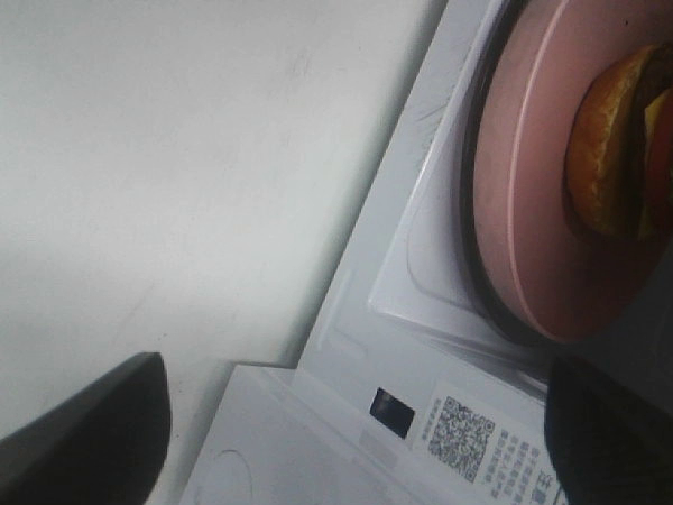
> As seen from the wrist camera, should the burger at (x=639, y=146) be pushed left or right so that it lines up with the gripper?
left
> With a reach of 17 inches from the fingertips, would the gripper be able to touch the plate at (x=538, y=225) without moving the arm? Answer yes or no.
Yes.
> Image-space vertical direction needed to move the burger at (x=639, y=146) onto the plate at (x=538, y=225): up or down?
down
